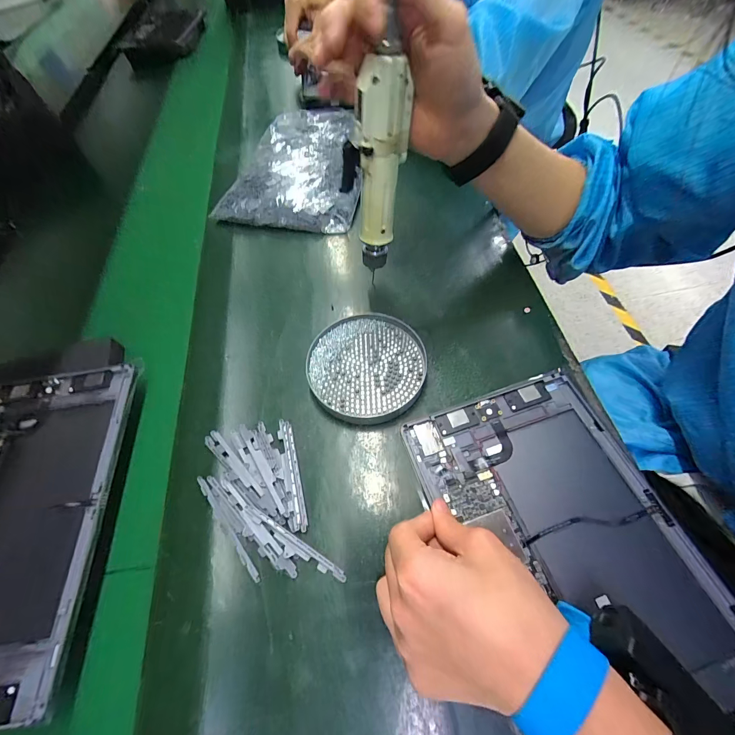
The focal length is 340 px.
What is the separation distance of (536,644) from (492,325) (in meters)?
0.275

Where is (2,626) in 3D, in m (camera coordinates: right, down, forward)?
(-0.252, 0.179, 0.234)

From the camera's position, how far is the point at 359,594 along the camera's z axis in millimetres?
245

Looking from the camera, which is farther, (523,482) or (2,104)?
(2,104)

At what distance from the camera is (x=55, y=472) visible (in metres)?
0.288

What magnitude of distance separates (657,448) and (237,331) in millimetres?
487

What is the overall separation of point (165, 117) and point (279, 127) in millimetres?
499

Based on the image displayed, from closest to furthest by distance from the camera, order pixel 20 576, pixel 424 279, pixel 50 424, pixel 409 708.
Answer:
pixel 409 708 < pixel 20 576 < pixel 50 424 < pixel 424 279

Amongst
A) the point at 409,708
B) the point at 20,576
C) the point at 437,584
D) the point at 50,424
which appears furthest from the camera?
the point at 50,424

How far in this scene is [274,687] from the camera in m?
0.229

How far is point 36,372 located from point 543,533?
481 mm

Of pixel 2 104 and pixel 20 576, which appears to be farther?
pixel 2 104

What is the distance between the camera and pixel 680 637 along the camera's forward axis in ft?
0.728

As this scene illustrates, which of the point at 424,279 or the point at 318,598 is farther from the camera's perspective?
the point at 424,279

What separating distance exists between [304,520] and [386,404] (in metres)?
0.119

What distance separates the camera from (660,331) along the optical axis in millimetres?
1107

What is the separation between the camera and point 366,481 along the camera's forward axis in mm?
286

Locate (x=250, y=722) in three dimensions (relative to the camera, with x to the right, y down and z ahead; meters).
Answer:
(-0.076, 0.230, 0.220)

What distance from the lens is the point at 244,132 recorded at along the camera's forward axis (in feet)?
1.861

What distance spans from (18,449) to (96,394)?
7.4 centimetres

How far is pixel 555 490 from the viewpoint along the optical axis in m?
0.275

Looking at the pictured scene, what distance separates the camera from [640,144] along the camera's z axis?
0.980ft

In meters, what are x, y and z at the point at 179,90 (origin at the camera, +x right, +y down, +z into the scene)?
(-0.432, -0.636, 0.782)
